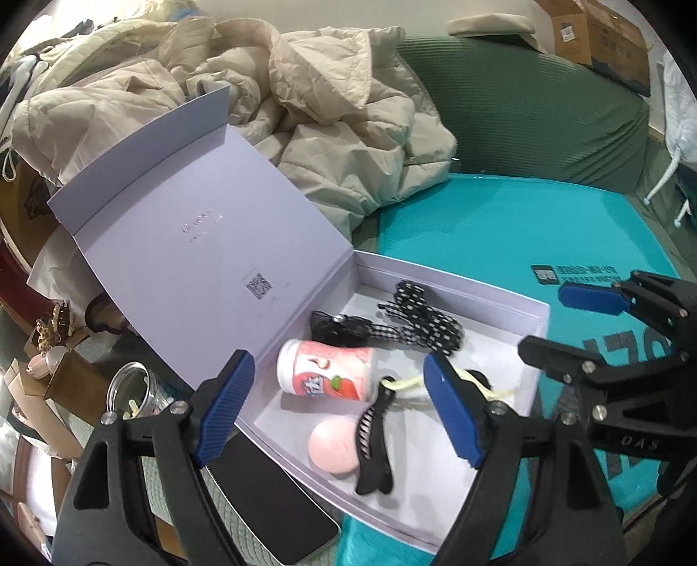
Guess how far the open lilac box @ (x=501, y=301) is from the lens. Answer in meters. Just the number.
0.224
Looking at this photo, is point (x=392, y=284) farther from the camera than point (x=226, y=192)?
Yes
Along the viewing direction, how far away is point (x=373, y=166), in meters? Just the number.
0.353
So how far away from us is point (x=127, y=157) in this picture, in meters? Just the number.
0.174
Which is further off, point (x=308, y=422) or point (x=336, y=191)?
point (x=336, y=191)
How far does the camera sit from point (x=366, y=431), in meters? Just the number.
0.190
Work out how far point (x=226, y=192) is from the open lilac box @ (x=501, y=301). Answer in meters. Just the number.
0.295
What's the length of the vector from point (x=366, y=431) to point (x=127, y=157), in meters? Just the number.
0.327
